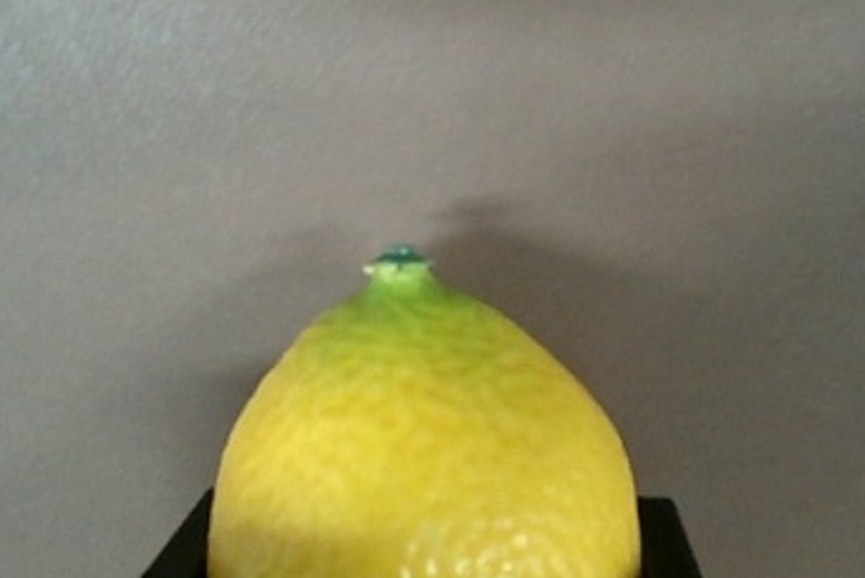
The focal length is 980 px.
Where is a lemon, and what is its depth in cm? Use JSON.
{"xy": [422, 566], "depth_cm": 11.1}
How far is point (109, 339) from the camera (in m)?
0.167
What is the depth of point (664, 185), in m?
0.162
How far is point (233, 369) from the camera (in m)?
0.168
